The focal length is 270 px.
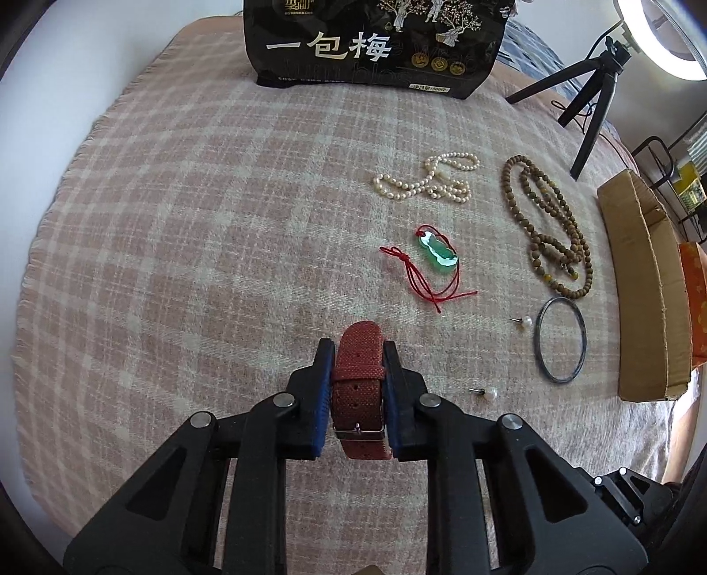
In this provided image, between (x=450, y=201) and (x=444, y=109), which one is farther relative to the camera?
(x=444, y=109)

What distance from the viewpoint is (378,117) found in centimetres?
20.8

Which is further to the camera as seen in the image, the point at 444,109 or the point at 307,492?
the point at 444,109

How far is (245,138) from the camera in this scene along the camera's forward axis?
18.2cm

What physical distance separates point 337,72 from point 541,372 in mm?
309

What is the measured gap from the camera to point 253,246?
0.157 m

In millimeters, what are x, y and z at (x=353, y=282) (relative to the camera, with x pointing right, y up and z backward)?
(0, -2, -159)

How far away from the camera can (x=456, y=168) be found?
0.202 m

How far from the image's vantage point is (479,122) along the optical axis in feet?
0.758

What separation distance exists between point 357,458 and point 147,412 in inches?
5.14

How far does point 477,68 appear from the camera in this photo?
0.194m

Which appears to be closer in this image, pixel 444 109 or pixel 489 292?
pixel 489 292

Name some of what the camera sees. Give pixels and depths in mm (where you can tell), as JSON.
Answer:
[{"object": "black printed bag", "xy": [376, 44], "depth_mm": 180}, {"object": "wooden bead necklace", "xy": [544, 221]}, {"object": "red watch", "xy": [357, 376], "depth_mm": 92}, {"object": "pink checked blanket", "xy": [199, 266], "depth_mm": 148}, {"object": "dark bangle", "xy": [536, 341]}, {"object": "green pendant", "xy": [438, 252], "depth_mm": 173}]

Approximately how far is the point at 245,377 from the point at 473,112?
1.048 feet

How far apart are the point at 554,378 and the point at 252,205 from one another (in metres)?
0.251

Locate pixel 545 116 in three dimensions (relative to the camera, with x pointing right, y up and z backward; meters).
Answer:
(0.285, 0.243, -0.278)

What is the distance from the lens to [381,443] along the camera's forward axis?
0.298 ft

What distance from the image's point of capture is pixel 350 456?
10.0 cm
